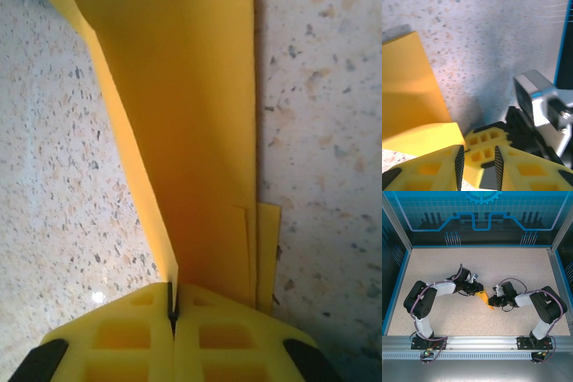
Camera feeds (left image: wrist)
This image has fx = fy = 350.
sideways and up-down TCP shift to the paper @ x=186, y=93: right 0 cm, then up 5 cm
